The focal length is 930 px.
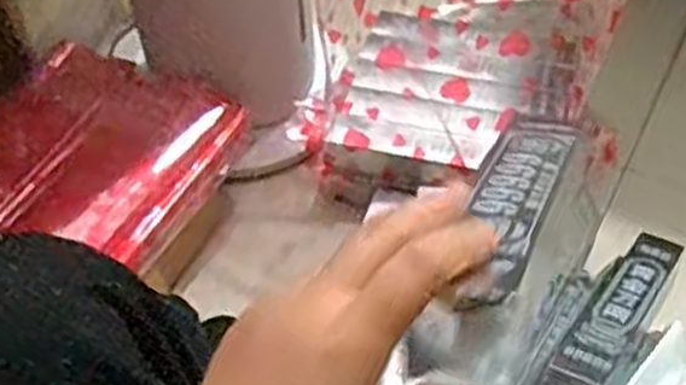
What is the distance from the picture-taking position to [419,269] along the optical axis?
325 millimetres

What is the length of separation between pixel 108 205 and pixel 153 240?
0.06 meters

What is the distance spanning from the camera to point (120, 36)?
1198 mm

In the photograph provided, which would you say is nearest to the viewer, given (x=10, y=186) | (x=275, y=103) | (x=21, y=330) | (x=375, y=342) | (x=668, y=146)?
(x=375, y=342)

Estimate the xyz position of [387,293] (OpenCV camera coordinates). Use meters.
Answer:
(0.015, 0.036, 0.324)

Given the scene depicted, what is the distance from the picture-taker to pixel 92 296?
0.46 metres

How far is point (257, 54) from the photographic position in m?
1.01

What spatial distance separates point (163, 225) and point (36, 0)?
14.33 inches

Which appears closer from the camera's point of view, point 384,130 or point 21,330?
point 21,330

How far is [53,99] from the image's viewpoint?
100.8 centimetres

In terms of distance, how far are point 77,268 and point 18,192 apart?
0.52 metres

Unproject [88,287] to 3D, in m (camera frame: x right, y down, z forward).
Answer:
(-0.124, 0.047, 0.459)

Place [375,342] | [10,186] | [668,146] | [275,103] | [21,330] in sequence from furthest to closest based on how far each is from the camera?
[668,146] → [275,103] → [10,186] → [21,330] → [375,342]

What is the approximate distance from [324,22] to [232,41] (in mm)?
102

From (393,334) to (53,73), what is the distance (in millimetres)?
790

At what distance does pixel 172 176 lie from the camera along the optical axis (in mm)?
917

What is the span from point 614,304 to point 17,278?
0.48 m

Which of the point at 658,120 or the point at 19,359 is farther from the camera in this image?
the point at 658,120

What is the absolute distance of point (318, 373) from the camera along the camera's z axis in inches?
12.56

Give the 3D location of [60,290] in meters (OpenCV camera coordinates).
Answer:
(-0.136, 0.047, 0.452)

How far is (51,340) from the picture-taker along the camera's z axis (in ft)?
1.48

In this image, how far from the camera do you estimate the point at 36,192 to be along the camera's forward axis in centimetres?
93.0

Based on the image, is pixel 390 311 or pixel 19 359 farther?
pixel 19 359
